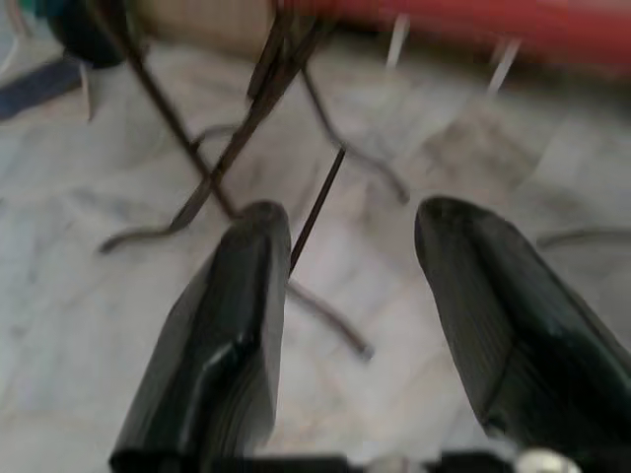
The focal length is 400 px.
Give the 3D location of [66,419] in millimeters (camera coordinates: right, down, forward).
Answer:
(-475, 360, 750)

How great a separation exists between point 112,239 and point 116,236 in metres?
0.011

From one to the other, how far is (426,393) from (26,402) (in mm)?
778

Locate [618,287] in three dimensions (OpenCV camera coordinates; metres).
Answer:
(0.703, 0.131, 0.909)

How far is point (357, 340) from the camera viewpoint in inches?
32.37

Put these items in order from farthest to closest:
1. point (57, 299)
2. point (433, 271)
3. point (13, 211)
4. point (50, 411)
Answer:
point (13, 211), point (57, 299), point (50, 411), point (433, 271)

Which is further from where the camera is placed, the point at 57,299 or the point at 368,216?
the point at 368,216

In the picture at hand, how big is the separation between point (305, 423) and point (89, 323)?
1.619 feet

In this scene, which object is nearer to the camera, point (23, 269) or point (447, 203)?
point (447, 203)

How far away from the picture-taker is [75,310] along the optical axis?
2.753 feet

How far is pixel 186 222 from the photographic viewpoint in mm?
953

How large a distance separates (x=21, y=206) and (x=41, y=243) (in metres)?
0.150

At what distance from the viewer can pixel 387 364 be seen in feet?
2.635

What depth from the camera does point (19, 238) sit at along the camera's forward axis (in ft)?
3.069

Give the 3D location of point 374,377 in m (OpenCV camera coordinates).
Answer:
(0.117, 0.294, 0.787)

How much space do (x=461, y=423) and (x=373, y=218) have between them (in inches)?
19.93

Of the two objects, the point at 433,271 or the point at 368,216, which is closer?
the point at 433,271

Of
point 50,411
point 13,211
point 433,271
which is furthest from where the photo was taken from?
point 13,211

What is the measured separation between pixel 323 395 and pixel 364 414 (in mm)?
83

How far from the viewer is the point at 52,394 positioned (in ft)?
2.515

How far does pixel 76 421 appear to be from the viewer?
0.748m

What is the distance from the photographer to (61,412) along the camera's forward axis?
0.754 m

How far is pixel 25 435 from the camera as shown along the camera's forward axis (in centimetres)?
73.7
